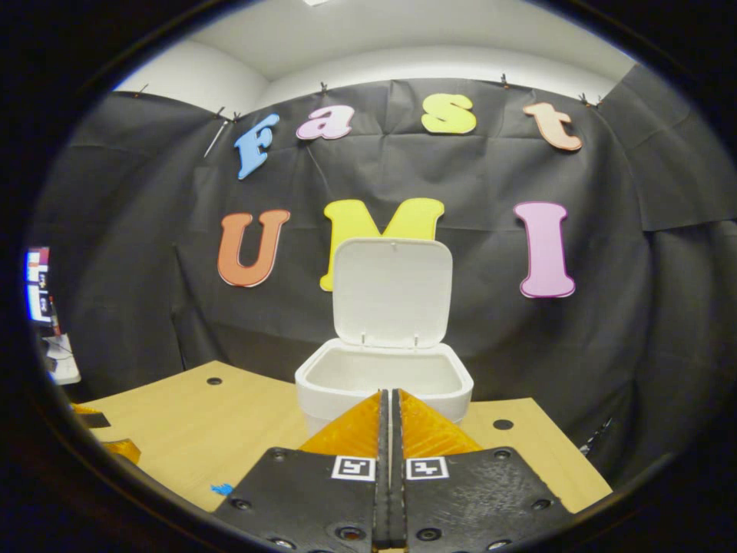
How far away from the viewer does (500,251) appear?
56.0cm

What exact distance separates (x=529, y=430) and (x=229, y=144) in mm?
1580

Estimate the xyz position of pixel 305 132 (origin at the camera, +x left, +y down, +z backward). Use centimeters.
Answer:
(25.9, -62.3, -76.4)

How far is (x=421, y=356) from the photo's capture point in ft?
1.223

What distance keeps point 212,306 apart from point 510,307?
3.170ft

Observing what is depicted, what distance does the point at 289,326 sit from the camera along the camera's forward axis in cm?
70.2

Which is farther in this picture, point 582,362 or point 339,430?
point 582,362

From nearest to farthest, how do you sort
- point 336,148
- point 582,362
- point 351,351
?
point 351,351
point 582,362
point 336,148

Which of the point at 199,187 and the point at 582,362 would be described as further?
the point at 199,187

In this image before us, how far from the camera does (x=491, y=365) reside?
0.555 m

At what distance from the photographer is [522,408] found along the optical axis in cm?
48.7

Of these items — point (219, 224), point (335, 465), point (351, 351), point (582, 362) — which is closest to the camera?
point (335, 465)

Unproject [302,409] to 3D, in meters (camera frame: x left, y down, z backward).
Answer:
(0.078, 0.167, -0.231)

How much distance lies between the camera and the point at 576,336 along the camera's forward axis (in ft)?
1.558

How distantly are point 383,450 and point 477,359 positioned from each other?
585 millimetres

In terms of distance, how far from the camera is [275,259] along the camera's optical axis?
741 millimetres

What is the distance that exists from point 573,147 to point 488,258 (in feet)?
1.821

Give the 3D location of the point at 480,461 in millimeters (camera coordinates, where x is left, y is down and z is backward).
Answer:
(-37, 73, -54)

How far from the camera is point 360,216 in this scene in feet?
2.228

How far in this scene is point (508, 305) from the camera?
0.539m

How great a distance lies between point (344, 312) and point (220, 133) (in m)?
1.213

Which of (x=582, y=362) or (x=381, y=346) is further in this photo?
(x=582, y=362)

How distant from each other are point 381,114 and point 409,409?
0.949m
